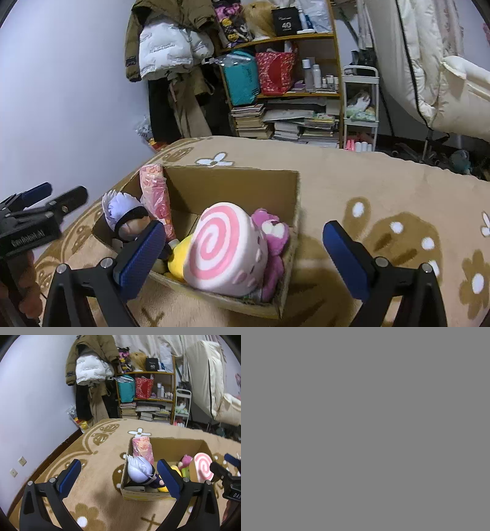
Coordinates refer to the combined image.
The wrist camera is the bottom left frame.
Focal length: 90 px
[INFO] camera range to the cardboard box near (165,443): 23.7 centimetres
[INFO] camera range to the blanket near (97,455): 35.8 centimetres
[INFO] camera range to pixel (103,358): 68.0 centimetres
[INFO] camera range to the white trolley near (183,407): 88.2 centimetres
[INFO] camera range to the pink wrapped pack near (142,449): 21.8 centimetres
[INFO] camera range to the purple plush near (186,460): 22.8 centimetres
